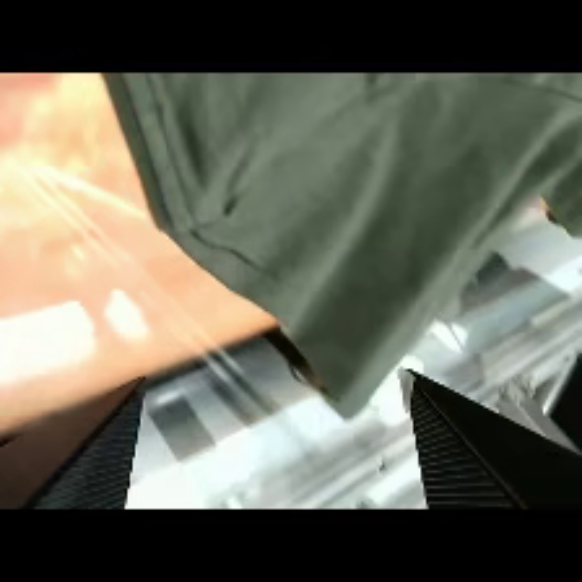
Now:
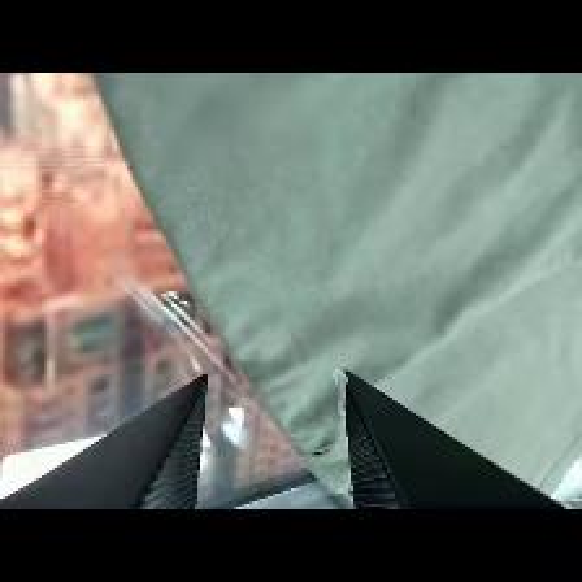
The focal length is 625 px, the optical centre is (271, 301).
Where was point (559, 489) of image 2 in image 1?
[431, 366]
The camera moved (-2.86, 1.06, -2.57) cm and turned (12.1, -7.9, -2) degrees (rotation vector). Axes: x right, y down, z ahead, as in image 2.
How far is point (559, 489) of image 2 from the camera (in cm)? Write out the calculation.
Match in image 1: (431, 366)
Lens distortion: small
With the camera's turn undone = (431, 366) rotated by (-12.1, 7.9, 2) degrees = (532, 519)
Disparity in y = 519 - 489 = 30 px
Pixels from centre = 519 - 301 = 218 px
Depth = (focal length * move down - pixels from centre * move ahead) / disparity = (625 * 1.06 - 218 * (-2.57)) / 30 = (662.5 - (-560.26)) / 30 = 1222.76 / 30 = 40.8 cm
